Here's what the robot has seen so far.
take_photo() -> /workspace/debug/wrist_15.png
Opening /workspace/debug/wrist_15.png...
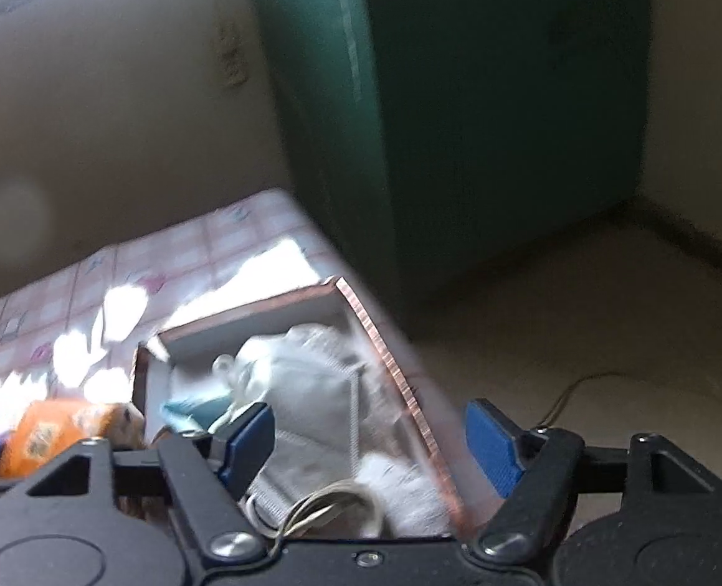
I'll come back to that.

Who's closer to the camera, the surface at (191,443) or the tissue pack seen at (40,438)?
The surface at (191,443) is closer.
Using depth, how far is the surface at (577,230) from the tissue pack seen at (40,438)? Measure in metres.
roughly 1.291m
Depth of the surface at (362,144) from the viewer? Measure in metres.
Close to 0.771m.
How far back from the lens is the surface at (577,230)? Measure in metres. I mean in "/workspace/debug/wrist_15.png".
That's 1.188m.
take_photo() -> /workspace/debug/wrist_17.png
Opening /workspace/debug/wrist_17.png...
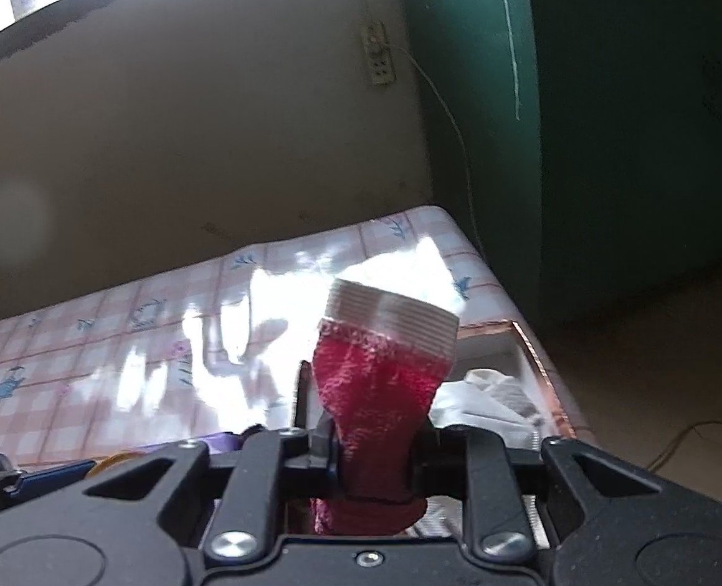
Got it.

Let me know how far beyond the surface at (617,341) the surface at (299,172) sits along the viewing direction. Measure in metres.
About 0.280m.
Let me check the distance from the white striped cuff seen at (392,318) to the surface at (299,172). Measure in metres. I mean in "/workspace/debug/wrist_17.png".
Just about 1.134m.
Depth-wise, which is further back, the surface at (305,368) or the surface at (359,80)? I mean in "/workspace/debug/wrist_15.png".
Farther: the surface at (359,80)
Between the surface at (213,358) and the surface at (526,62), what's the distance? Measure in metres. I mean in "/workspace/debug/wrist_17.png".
~0.583m
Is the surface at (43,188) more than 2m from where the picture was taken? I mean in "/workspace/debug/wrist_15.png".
No
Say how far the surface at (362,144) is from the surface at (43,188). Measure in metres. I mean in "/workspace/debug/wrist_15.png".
Best guess: 0.821m.
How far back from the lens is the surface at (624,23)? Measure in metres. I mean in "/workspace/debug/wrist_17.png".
Depth: 0.538m.
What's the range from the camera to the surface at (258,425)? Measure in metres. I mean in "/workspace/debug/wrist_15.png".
Its depth is about 0.115m.
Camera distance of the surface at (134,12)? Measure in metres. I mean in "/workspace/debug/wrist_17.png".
Its depth is about 0.855m.
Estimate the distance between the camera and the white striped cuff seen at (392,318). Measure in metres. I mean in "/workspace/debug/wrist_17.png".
Roughly 0.103m from the viewpoint.
